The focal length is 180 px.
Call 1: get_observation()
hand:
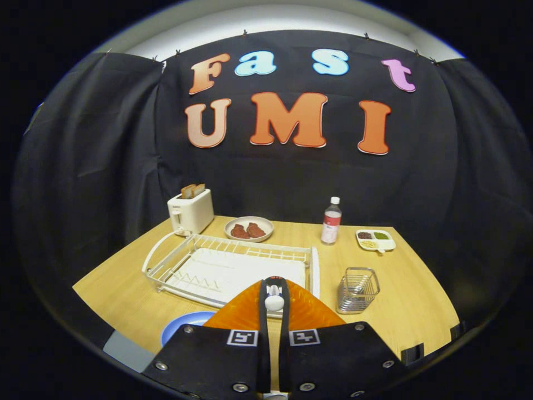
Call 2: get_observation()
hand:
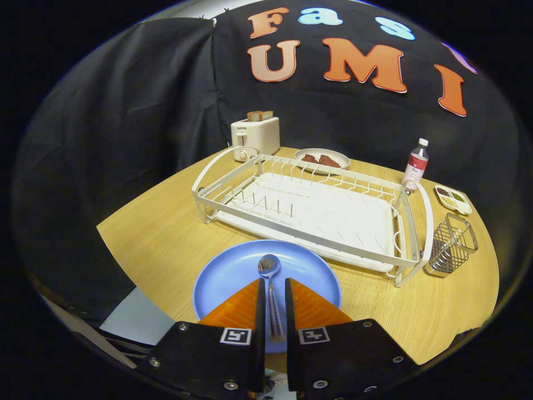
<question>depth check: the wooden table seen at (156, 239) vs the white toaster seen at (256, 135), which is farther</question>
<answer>The white toaster, I'd say.</answer>
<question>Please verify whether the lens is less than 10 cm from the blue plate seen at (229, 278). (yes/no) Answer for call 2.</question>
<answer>No</answer>
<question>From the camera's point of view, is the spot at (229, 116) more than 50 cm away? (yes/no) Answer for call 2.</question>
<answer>Yes</answer>
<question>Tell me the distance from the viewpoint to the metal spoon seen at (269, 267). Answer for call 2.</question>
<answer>Depth: 22.2 cm.</answer>
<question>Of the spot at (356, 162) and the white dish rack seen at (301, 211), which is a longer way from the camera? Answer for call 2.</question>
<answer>The spot at (356, 162).</answer>
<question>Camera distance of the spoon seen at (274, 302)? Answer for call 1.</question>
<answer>Depth: 9.9 cm.</answer>
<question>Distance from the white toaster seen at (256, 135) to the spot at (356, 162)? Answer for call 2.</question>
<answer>Roughly 39.8 cm in a straight line.</answer>
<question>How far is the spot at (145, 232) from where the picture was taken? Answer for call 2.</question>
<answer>It's roughly 34.5 cm from the lens.</answer>
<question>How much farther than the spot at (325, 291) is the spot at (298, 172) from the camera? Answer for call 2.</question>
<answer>34.8 cm.</answer>
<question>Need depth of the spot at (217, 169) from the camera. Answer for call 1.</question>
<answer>The camera is 89.1 cm from the spot at (217, 169).</answer>
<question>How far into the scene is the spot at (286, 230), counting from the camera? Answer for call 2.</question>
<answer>25.1 cm from the camera.</answer>
